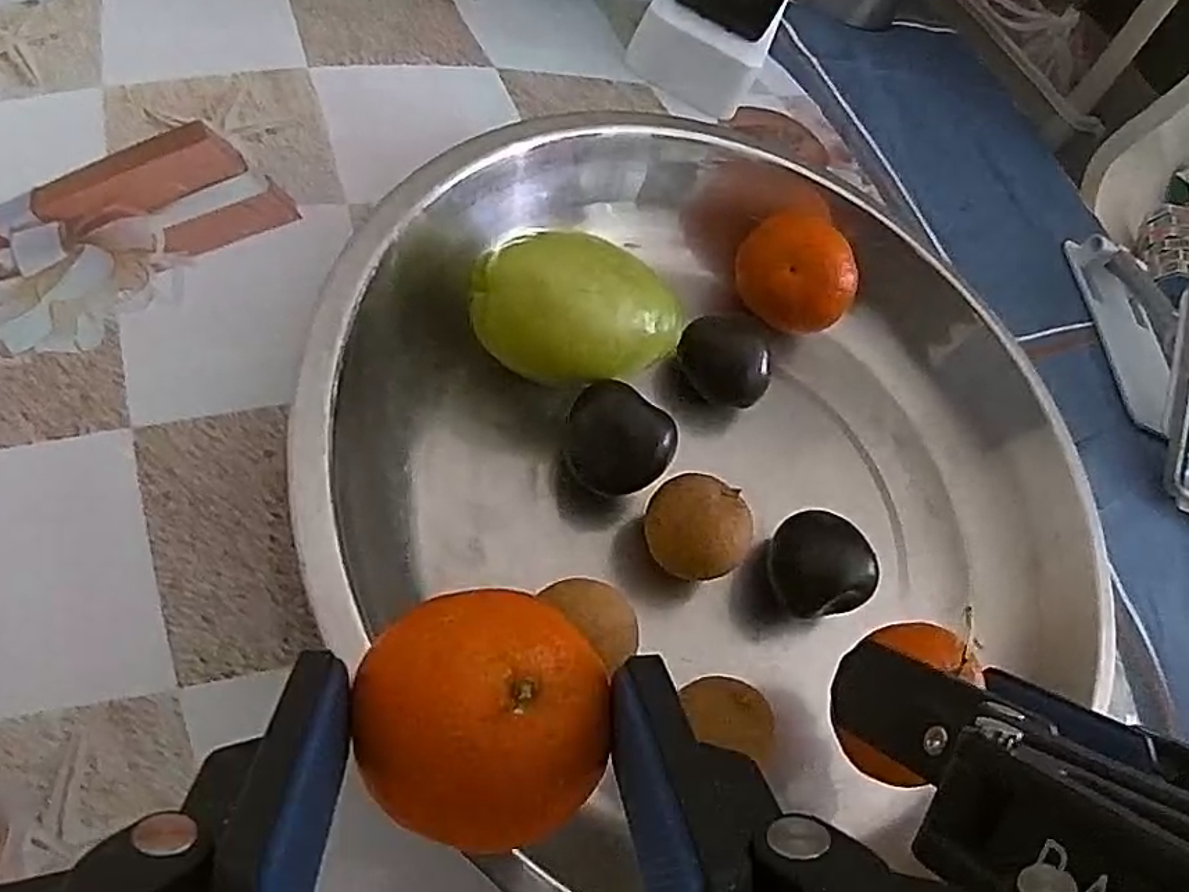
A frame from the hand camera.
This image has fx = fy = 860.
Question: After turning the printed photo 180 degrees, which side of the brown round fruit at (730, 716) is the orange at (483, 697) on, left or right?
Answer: Right.

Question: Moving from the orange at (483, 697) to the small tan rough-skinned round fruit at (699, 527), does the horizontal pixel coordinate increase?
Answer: Yes.

